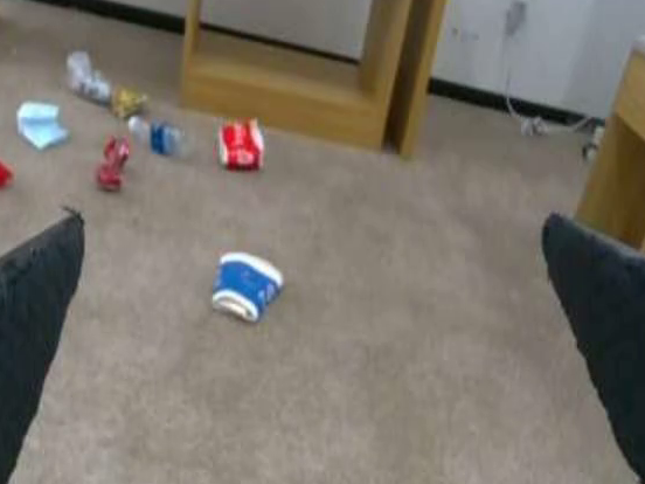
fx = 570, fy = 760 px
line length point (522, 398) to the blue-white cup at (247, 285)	0.48 meters
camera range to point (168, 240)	1.03 meters
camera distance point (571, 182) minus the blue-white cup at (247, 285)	0.90 meters
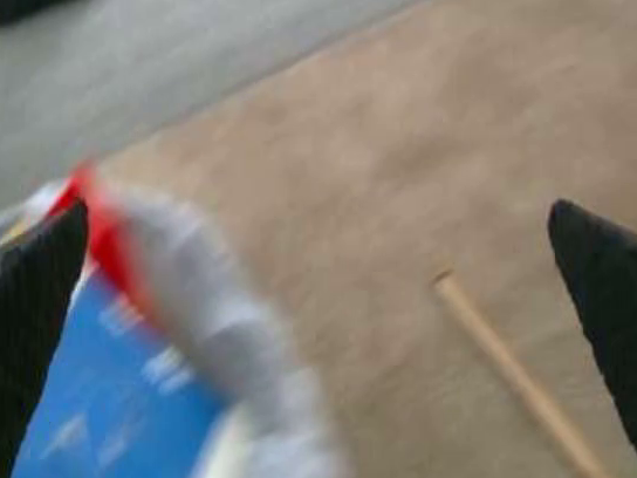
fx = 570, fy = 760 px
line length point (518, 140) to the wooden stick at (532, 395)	0.32 meters
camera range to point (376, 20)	1.04 meters
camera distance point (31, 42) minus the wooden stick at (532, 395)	0.59 meters
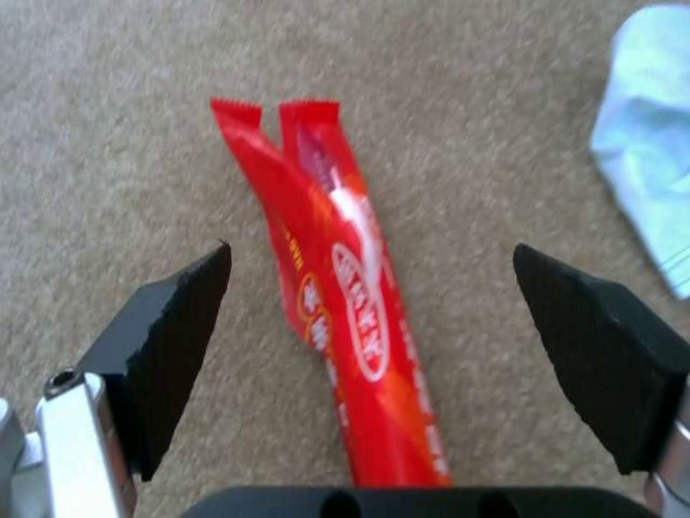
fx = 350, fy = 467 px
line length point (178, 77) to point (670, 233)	0.28 meters
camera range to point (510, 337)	0.14 meters
